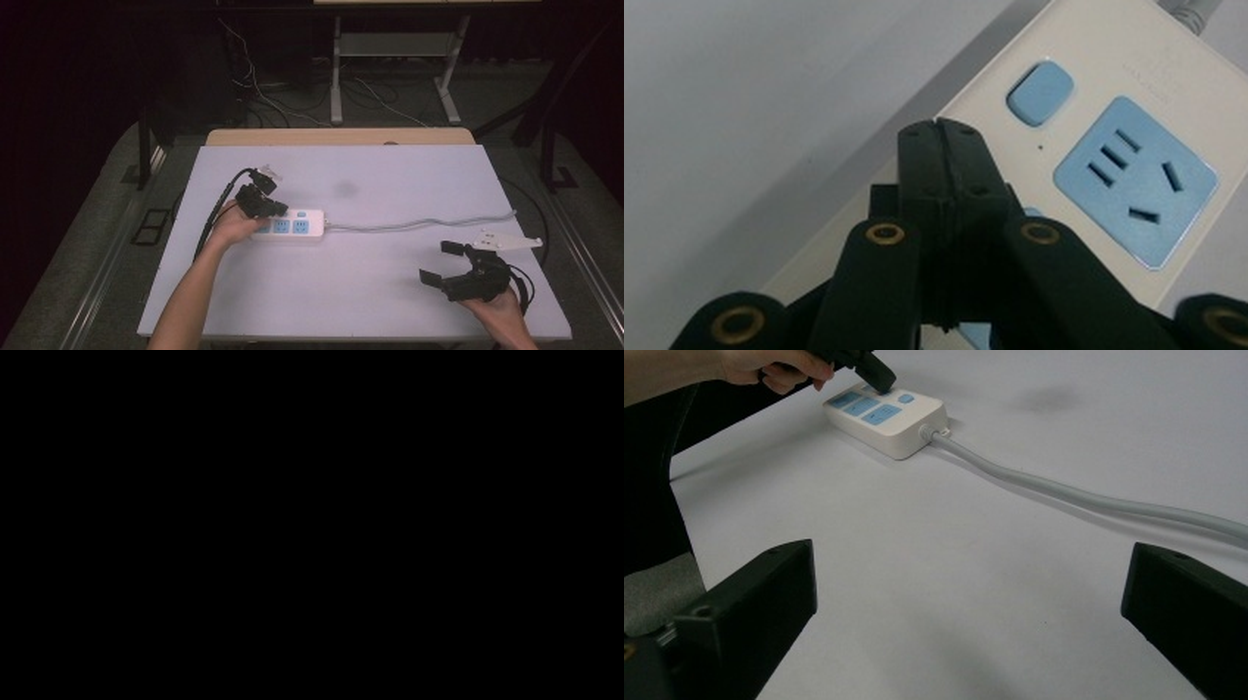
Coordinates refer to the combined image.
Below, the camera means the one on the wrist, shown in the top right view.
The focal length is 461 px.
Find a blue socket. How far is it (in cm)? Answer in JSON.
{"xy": [1136, 179], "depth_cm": 11.7}
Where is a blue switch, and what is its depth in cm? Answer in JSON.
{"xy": [1040, 92], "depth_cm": 12.2}
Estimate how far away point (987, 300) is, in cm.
7.6
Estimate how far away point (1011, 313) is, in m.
0.066
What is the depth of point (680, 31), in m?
0.150
